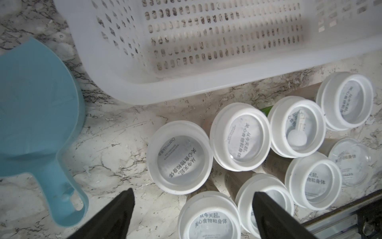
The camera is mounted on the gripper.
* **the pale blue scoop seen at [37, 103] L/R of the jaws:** left
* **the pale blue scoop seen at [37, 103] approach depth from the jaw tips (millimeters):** 98
